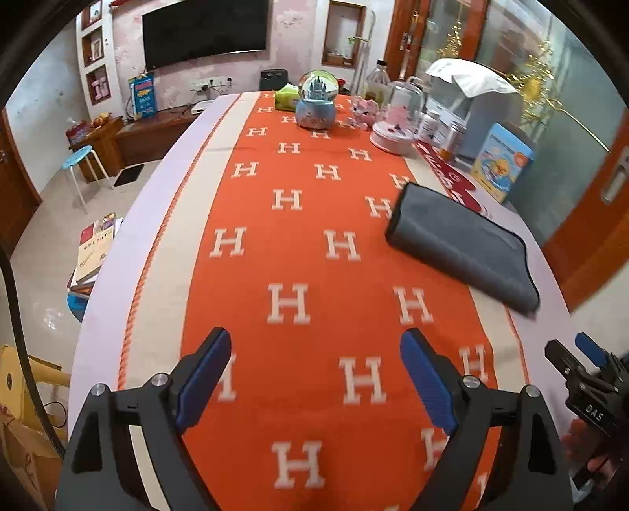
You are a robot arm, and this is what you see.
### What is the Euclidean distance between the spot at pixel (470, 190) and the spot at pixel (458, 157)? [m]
0.18 m

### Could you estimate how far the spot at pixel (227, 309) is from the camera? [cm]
26 cm

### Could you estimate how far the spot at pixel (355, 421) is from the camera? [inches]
8 in

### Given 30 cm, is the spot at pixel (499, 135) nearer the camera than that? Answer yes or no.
No

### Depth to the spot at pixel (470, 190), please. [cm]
47 cm

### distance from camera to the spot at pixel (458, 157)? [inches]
23 in

